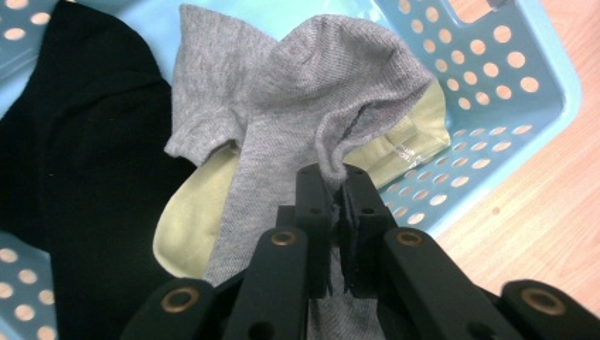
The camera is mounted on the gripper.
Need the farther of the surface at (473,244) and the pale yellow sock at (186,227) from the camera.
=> surface at (473,244)
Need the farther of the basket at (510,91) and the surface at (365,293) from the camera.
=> basket at (510,91)
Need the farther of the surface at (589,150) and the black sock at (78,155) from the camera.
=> surface at (589,150)
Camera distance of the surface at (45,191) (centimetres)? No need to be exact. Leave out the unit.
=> 17
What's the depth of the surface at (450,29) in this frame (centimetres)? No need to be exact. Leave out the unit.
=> 18
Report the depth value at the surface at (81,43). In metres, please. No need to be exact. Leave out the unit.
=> 0.17
